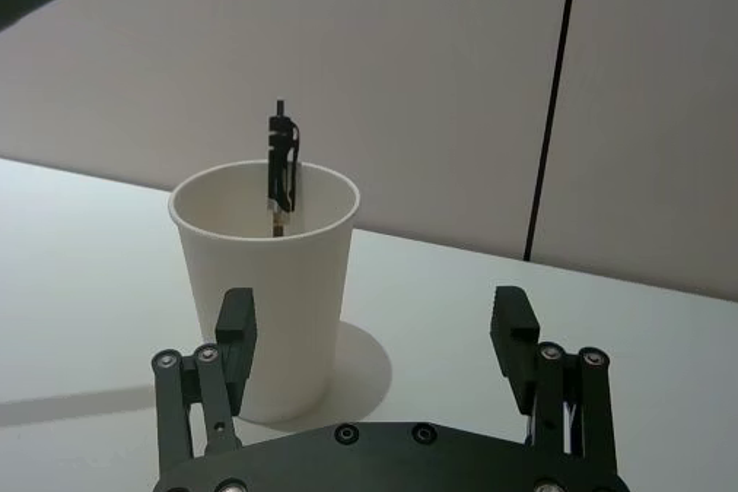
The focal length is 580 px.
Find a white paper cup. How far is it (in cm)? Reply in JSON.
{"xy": [295, 273], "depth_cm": 24.1}
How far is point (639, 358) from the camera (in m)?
0.337
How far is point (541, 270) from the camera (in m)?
0.424
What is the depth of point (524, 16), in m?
0.375
